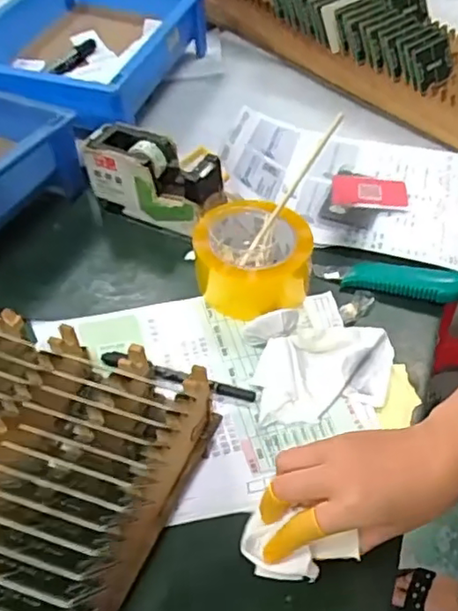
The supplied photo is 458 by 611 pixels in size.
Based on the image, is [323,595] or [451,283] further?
[451,283]

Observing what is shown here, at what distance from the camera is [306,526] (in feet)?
1.205

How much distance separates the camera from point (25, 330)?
1.612ft

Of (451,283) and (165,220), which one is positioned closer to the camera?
(451,283)

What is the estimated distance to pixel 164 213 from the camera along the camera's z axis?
643 mm

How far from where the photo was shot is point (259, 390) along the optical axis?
0.500m

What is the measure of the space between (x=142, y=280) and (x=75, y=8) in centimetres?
47.9

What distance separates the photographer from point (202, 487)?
1.482 ft

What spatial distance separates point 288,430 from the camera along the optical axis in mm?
481

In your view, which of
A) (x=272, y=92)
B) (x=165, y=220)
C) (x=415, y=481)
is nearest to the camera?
(x=415, y=481)

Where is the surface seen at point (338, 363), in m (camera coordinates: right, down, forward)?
(0.099, 0.052, 0.522)

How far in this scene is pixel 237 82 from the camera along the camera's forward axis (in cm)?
84.4

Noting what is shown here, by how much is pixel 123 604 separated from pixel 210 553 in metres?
0.067

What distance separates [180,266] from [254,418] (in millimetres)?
207

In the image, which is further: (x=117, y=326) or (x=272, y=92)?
(x=272, y=92)

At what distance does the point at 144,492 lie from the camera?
1.385ft

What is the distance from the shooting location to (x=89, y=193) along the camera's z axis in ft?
2.250

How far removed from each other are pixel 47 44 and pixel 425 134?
1.612 feet

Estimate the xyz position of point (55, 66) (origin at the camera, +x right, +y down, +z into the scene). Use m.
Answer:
(-0.204, -0.283, 0.819)

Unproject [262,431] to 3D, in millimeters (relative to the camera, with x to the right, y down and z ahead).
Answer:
(28, 105, 481)

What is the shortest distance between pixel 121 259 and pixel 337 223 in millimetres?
230

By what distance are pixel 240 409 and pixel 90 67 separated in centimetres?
53.2

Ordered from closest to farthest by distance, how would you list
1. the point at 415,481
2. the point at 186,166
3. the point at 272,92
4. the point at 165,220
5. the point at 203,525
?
the point at 415,481 → the point at 203,525 → the point at 165,220 → the point at 186,166 → the point at 272,92
